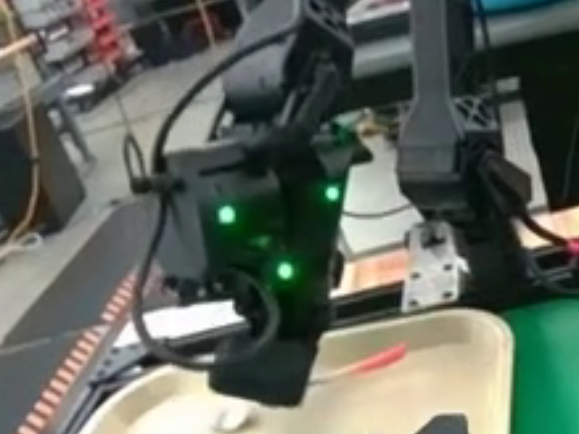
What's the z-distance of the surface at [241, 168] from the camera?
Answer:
578 mm or so.
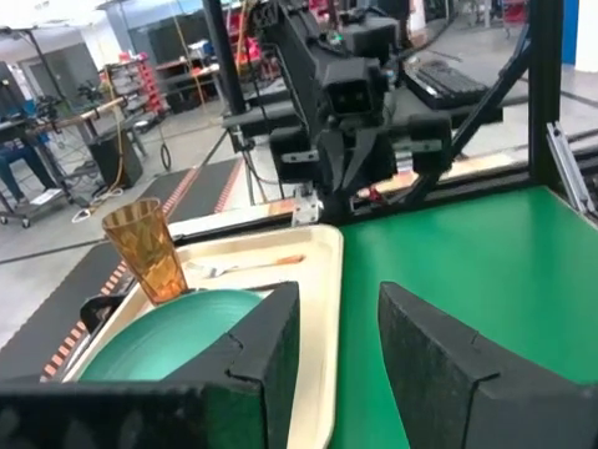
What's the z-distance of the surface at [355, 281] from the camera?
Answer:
693 mm or so.
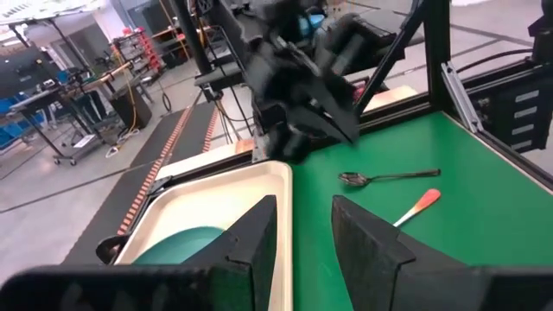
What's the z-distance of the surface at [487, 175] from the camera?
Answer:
524 mm or so.
